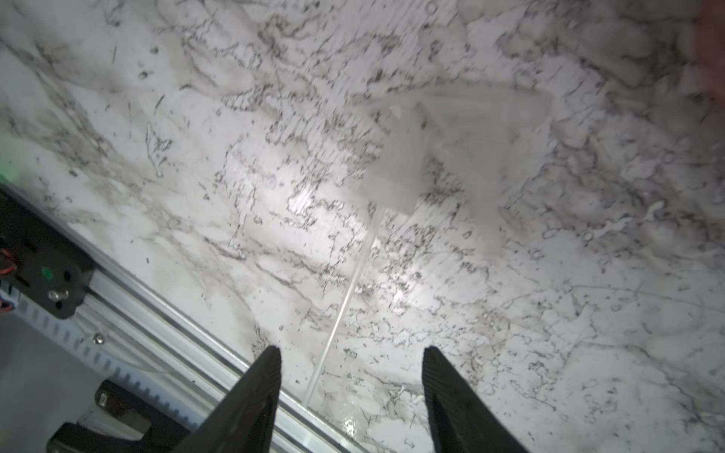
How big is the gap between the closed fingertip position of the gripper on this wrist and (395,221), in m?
0.081

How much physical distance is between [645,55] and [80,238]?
0.365 m

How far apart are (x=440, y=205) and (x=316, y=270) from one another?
3.54 inches

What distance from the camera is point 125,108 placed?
160 millimetres

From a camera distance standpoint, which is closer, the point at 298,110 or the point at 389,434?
the point at 298,110

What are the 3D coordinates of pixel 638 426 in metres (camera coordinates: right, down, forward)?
(0.192, 0.129, 0.170)

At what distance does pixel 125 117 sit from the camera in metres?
0.162

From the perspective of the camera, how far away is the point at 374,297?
0.173 m

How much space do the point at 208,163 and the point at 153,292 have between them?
0.120m

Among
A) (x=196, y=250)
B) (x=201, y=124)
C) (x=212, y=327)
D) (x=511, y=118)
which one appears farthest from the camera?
(x=212, y=327)

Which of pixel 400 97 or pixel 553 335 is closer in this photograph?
pixel 400 97

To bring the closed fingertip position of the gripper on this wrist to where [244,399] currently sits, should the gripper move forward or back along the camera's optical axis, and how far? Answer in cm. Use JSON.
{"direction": "back", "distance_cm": 2.7}

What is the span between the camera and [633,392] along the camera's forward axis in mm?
164

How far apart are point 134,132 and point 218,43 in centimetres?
8.1

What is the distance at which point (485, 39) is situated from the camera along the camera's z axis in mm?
119

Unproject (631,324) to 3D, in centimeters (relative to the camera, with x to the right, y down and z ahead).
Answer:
(16.6, 5.8, 15.0)

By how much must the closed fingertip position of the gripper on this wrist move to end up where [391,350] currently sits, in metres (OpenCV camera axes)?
(0.027, 0.038, 0.089)

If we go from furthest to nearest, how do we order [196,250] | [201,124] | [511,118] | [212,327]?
[212,327], [196,250], [201,124], [511,118]

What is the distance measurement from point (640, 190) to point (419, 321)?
13.5 cm

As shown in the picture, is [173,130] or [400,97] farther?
[173,130]

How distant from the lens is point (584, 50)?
0.115 m

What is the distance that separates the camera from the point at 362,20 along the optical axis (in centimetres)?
12.5

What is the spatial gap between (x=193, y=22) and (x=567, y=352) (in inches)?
11.38

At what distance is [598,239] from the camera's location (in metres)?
0.139

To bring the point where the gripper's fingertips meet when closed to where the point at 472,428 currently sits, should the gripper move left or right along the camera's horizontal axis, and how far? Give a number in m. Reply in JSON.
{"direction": "right", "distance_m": 0.027}

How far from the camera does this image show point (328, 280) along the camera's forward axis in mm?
175

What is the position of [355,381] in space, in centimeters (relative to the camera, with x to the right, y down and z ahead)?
(0.1, 11.8, 19.9)
